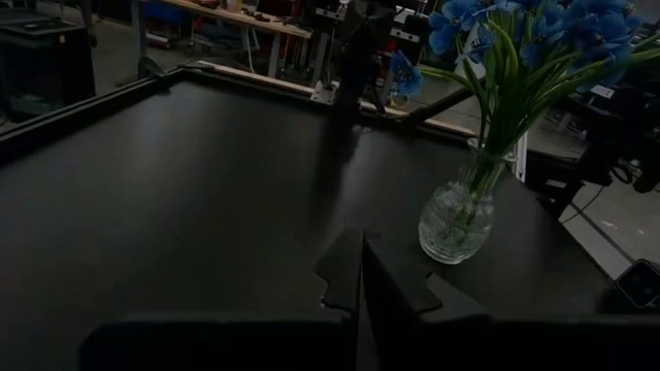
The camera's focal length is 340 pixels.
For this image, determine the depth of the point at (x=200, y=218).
roughly 34.7 cm

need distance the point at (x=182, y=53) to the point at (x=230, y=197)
roughly 433.8 cm

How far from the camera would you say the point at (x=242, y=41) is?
roughly 316.6 cm

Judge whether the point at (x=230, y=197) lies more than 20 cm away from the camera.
yep

